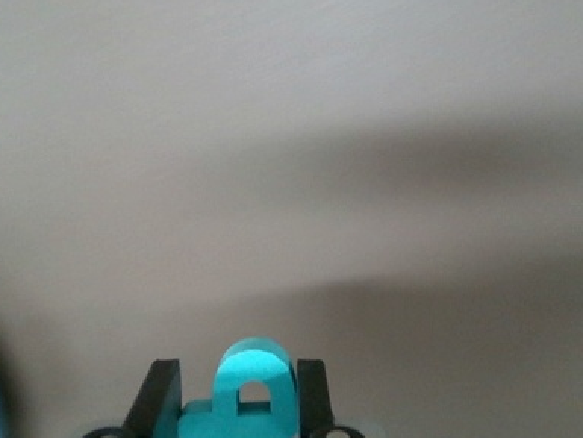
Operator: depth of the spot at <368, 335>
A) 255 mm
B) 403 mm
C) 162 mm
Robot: A)
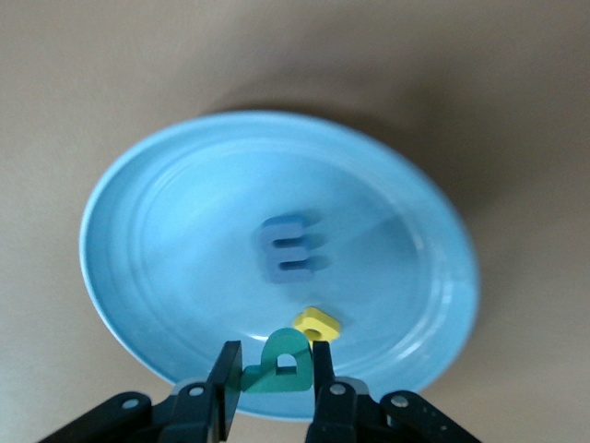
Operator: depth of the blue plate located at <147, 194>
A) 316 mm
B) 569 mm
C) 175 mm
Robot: C)
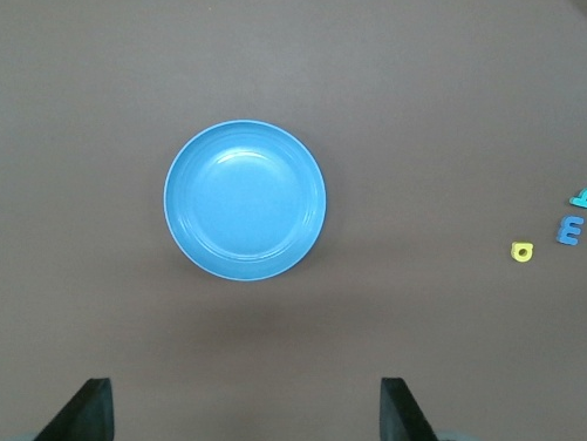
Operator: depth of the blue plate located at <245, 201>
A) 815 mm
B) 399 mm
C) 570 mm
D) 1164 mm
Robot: C)
